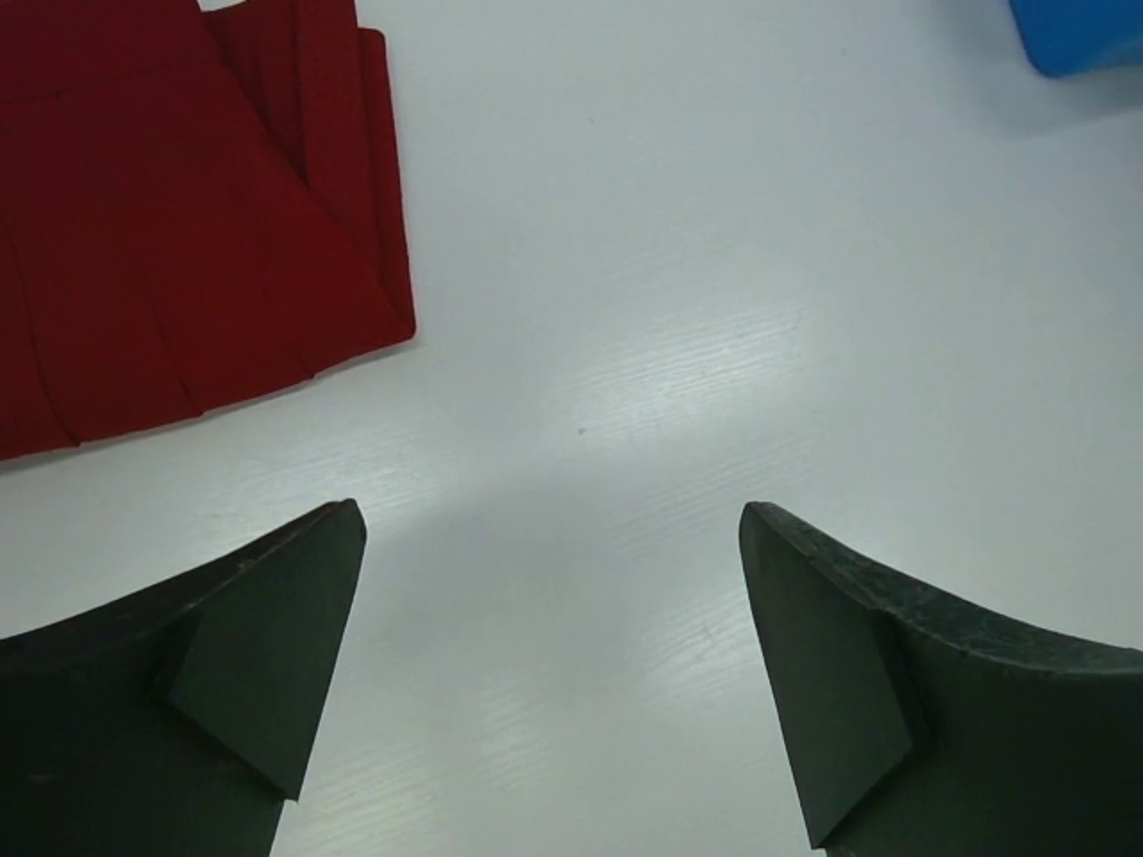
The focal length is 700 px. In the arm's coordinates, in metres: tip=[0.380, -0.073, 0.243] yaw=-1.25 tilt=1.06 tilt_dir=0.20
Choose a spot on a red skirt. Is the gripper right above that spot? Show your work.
Red skirt: at (204, 250)
Spot straight below the gripper: (481, 536)
Gap right in the image ≈ -0.134 m
Gap up in the image ≈ 0.133 m
Image right, in the arm's axes = (cos(yaw), sin(yaw)) = (cos(-1.25), sin(-1.25)) = (0.315, -0.949)
Image up, in the arm's axes = (-sin(yaw), cos(yaw)) = (0.949, 0.315)
Move = gap right · image right + gap up · image up = -0.134 · (0.315, -0.949) + 0.133 · (0.949, 0.315) = (0.084, 0.169) m
Goal = tip + move = (0.380, -0.073) + (0.084, 0.169) = (0.464, 0.096) m
Distance to move = √(0.084² + 0.169²) = 0.189 m
Lined up (within 0.02 m)? 0.189 ≥ 0.02, so no
